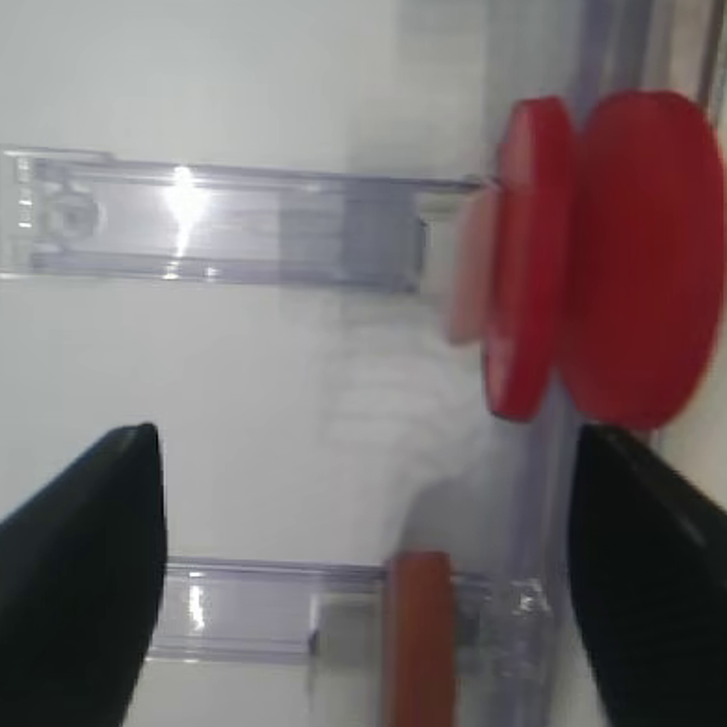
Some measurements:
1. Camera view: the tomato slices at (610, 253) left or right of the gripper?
right
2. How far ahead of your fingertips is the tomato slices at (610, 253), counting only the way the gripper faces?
3.6 inches
